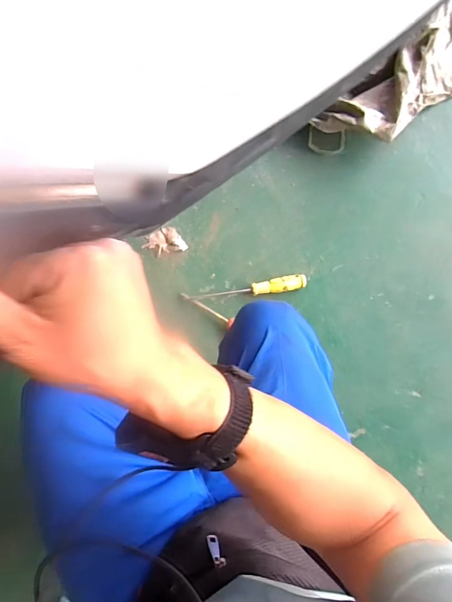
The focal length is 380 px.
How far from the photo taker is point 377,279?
82.6 centimetres

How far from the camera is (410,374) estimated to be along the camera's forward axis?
2.712 ft

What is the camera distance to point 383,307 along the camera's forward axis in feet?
2.696

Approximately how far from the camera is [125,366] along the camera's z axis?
0.209 m

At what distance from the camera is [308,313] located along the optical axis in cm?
80.5

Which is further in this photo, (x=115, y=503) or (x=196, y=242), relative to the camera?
(x=196, y=242)

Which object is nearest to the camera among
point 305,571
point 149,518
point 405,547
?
point 405,547

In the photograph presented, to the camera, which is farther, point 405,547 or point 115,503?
point 115,503

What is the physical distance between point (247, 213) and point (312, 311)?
9.91 inches

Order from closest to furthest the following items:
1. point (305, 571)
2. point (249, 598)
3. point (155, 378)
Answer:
1. point (155, 378)
2. point (249, 598)
3. point (305, 571)

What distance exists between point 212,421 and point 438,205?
838 mm

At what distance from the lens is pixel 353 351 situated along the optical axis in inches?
32.37

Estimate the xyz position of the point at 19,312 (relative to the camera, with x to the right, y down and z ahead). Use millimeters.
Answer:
(-100, 6, 182)

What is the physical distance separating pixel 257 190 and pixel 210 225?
12.5cm

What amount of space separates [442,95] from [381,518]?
88.7 centimetres

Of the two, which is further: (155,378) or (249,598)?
(249,598)

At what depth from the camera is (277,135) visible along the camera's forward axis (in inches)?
11.42

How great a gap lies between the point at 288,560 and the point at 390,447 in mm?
494

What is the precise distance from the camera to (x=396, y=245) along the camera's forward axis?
2.739 ft

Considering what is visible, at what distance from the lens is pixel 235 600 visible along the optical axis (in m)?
0.311

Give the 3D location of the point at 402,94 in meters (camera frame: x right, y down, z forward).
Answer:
(0.339, -0.397, 0.721)

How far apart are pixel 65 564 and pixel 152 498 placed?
0.124 metres

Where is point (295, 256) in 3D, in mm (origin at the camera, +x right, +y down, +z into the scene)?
(150, -95, 809)
